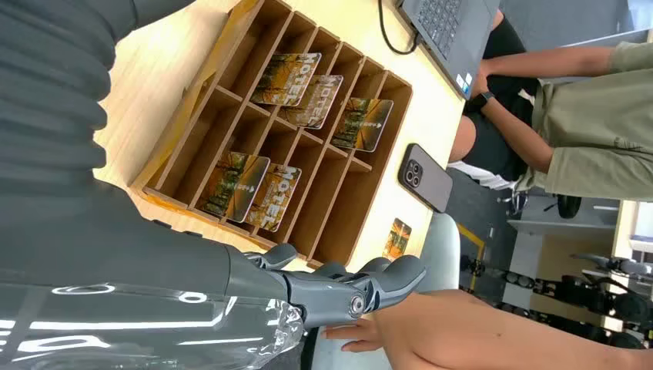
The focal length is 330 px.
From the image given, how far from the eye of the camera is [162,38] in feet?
1.01

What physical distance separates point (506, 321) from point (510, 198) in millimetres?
2830

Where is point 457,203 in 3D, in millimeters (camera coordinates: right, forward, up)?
(948, 2374, -99)

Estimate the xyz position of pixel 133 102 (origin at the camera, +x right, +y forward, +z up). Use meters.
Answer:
(-0.173, 0.297, 0.078)

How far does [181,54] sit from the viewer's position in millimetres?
319

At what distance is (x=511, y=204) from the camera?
9.691ft

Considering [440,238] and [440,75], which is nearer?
[440,75]

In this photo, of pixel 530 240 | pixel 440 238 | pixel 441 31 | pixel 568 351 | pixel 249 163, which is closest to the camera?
pixel 249 163

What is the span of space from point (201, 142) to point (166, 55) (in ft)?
0.29

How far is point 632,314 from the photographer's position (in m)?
1.56

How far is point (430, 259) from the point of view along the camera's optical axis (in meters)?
0.92

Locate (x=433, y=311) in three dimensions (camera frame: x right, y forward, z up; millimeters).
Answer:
(158, 481, -178)

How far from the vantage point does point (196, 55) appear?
32.9cm

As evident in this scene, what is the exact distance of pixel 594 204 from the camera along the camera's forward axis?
2.48m

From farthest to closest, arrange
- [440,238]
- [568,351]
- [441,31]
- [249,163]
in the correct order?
[440,238] > [441,31] > [568,351] > [249,163]

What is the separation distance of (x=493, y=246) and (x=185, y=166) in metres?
2.99

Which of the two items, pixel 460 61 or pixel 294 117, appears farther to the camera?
pixel 460 61

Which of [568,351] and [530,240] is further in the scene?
[530,240]

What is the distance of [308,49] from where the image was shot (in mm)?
310

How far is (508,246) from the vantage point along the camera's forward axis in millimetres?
3035

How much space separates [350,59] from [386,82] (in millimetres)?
42

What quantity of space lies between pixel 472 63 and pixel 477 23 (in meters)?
0.08

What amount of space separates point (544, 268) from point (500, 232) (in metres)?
0.51
